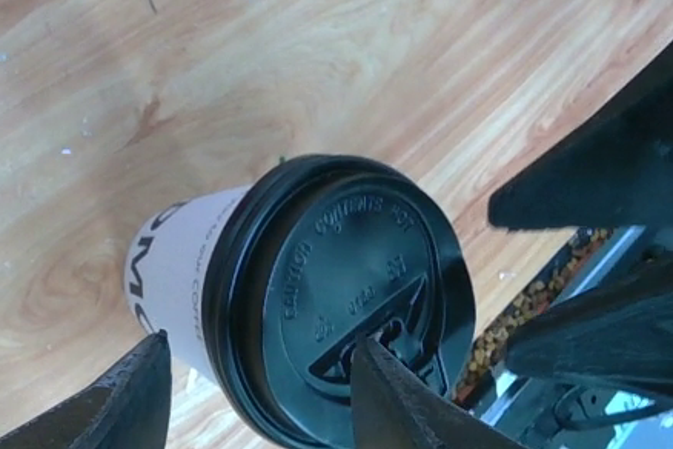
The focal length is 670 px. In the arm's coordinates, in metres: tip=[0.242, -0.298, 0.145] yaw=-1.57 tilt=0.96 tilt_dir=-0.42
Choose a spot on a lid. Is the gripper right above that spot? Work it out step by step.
Lid: at (338, 268)
Going straight down, the gripper lands at: (210, 334)
Gap right in the picture ≈ 0.032 m
Gap up in the picture ≈ 0.017 m
Picture right, in the arm's axes = (cos(yaw), sin(yaw)) = (cos(-1.57), sin(-1.57)) = (0.001, -1.000)
Picture up, in the arm's axes = (-sin(yaw), cos(yaw)) = (1.000, 0.001)
Move = gap right * picture right + gap up * picture up = 0.032 * (0.001, -1.000) + 0.017 * (1.000, 0.001) = (0.017, -0.032) m
Target = tip + move = (0.242, -0.298) + (0.017, -0.032) = (0.259, -0.330) m
Length of the move = sqrt(0.017^2 + (-0.032)^2) = 0.036 m
Lined up (within 0.02 m)? 0.036 >= 0.02, so no
